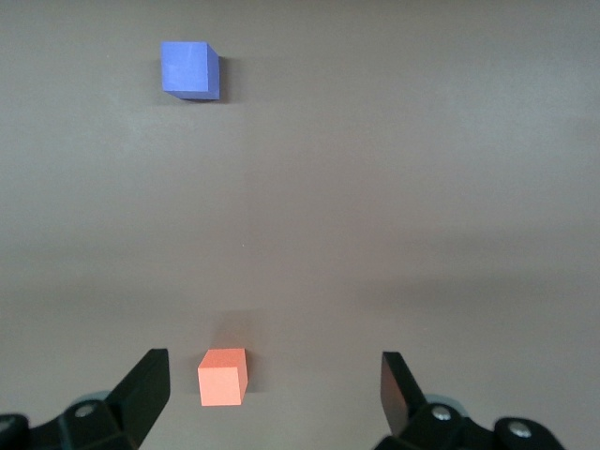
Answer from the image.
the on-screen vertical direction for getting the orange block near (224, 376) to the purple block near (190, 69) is up
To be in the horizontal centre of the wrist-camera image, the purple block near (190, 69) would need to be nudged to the right.
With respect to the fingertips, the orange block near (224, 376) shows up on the left side of the frame.
